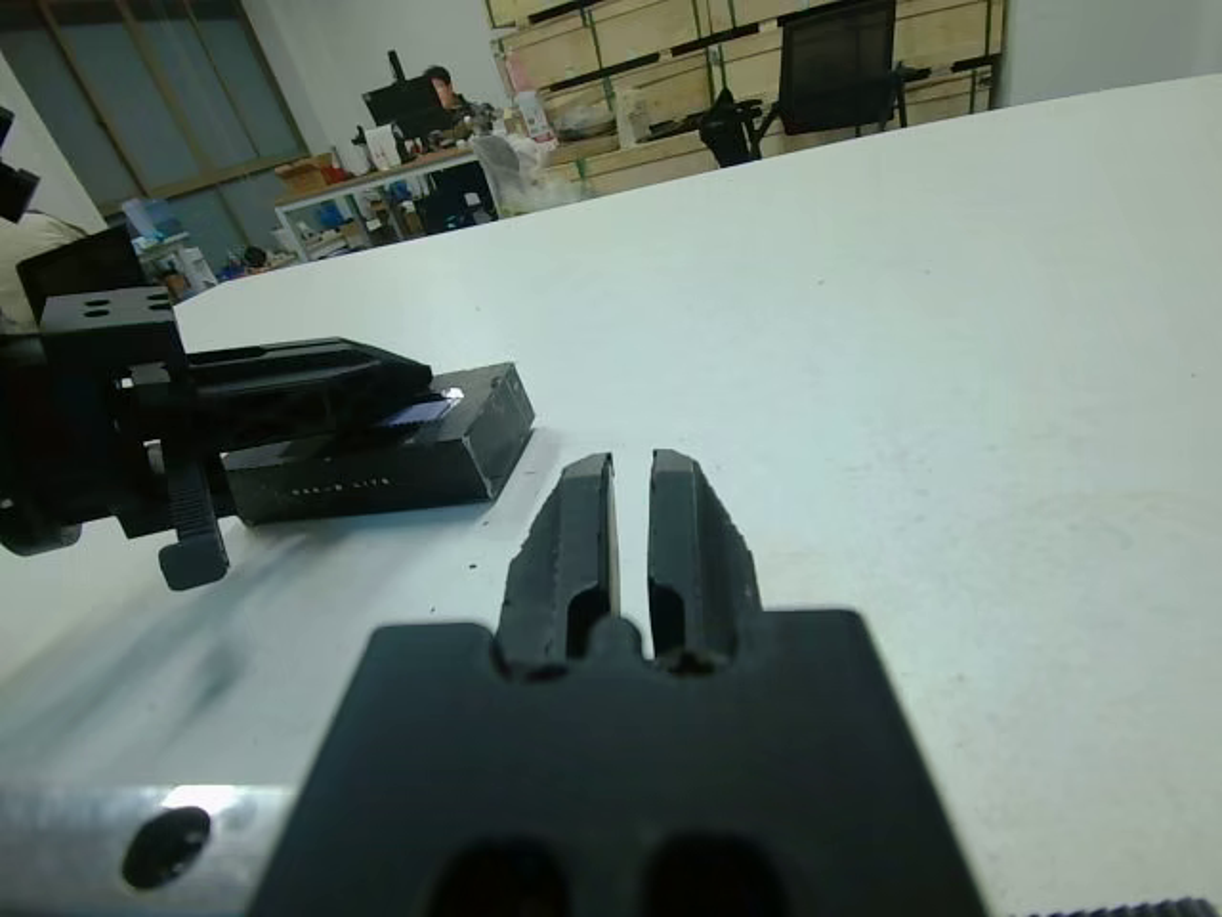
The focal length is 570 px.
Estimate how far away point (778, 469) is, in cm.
18.9
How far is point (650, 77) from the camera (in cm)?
241.1
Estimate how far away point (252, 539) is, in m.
0.229
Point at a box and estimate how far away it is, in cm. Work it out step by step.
Pixel: (400, 461)
Edge pixels: (230, 484), (532, 424)
Span in the image = √((532 - 230)² + (484 - 424)²) = 308 px
True span ≈ 12.3 cm
Depth = focal length × true span / span in the image = 570 × 12.3 / 308 = 22.8 cm
